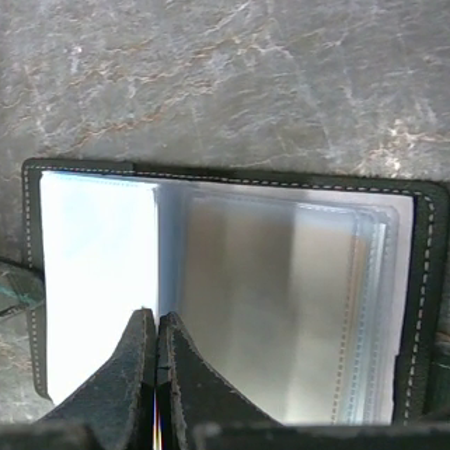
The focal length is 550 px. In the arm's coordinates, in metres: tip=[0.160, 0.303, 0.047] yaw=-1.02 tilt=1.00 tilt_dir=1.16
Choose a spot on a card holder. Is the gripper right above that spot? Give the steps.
Card holder: pixel (429, 387)
Going straight down, the gripper lands at: (227, 305)
Error right in the picture ≈ 0.060 m
Error up in the picture ≈ -0.013 m
Picture right, in the arm's axes = (cos(yaw), sin(yaw)) = (cos(-1.02), sin(-1.02)) = (0.523, -0.852)
Picture up, in the arm's axes = (-sin(yaw), cos(yaw)) = (0.852, 0.523)
Move = error right × picture right + error up × picture up = 0.060 × (0.523, -0.852) + (-0.013) × (0.852, 0.523) = (0.020, -0.058) m
Goal = tip + move = (0.160, 0.303) + (0.020, -0.058) = (0.180, 0.245) m
Distance to move = √(0.020² + (-0.058)²) = 0.061 m
Lined up (within 0.02 m)? 0.061 ≥ 0.02, so no
